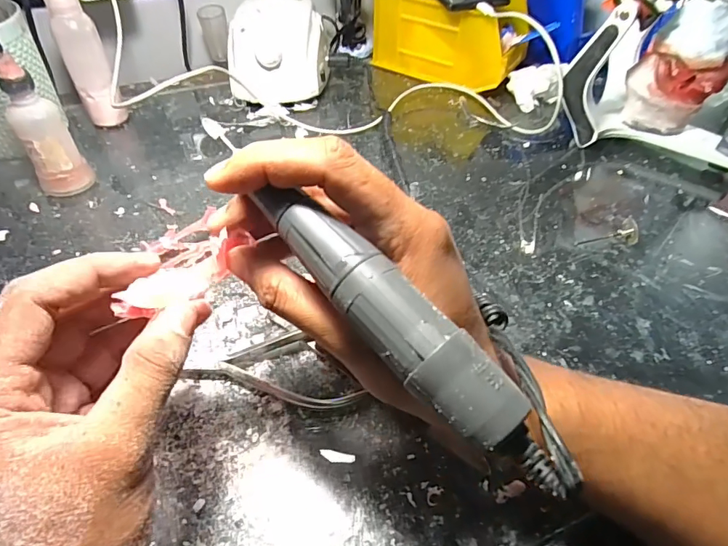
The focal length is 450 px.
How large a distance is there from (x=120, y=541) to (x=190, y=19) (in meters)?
0.59

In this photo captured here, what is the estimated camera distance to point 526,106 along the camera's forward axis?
0.54 meters

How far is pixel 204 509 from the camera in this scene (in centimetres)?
23.0

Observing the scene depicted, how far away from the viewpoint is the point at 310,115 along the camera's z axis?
519 mm

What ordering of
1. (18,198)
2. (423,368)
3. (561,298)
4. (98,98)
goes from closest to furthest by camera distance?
(423,368) → (561,298) → (18,198) → (98,98)

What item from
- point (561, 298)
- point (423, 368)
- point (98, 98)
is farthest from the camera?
point (98, 98)

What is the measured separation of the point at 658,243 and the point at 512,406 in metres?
0.33

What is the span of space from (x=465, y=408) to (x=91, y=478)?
0.13 m

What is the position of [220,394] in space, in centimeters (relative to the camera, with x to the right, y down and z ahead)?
(-8.8, 7.5, 27.6)

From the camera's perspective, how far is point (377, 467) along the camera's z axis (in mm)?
248

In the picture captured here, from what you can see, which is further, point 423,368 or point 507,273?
point 507,273

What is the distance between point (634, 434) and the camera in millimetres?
188

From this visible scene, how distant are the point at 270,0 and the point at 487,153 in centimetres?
29.8

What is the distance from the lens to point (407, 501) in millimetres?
235

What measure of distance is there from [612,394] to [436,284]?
0.10m

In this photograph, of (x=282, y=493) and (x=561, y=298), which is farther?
(x=561, y=298)

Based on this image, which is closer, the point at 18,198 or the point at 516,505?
the point at 516,505

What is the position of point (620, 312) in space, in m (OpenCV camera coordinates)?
(0.190, 0.030, 0.335)

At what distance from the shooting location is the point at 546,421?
0.452 ft

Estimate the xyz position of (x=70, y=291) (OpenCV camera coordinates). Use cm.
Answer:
(-11.3, 0.7, 17.5)

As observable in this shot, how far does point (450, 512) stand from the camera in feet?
0.77

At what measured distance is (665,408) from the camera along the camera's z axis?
0.20 meters

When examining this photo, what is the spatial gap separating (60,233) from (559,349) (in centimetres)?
39.9
